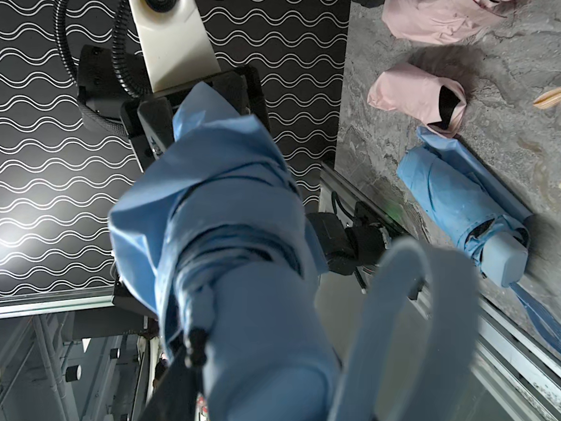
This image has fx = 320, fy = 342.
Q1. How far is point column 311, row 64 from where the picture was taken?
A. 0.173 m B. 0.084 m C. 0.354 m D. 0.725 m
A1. D

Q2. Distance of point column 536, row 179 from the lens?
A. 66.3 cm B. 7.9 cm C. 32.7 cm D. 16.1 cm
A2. C

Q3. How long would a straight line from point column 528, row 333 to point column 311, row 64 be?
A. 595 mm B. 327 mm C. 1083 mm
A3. A

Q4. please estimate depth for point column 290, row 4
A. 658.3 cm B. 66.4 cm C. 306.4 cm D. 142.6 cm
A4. B

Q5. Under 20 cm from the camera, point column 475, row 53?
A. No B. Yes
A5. A

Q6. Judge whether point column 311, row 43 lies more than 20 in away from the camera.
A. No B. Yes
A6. B

